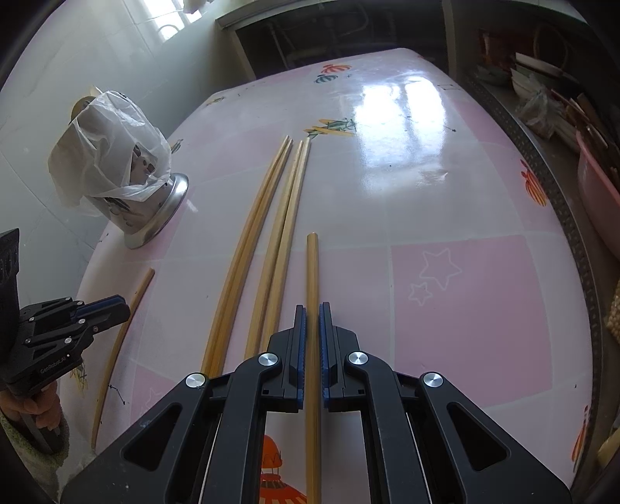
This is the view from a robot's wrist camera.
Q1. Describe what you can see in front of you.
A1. Your black gripper is over a glossy white and pink table, with a thin wooden stick between its jaws. More sticks lie on the table, and a metal container with a plastic bag over it is at the left. Another black gripper, with a hand near it, is at the left edge, and bowls and other kitchen items are at the right.

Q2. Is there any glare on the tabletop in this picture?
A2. Yes, bright light reflects off the glossy surface toward the far end.

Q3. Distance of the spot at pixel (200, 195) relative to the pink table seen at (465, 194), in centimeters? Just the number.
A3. 25

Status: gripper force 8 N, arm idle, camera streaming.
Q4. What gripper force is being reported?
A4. 8 N

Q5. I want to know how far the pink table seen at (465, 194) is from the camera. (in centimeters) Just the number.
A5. 14

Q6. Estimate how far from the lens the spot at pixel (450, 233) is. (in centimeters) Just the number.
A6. 13

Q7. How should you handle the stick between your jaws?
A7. Grip it gently but firmly so that it doesn't slip, twist or snap.

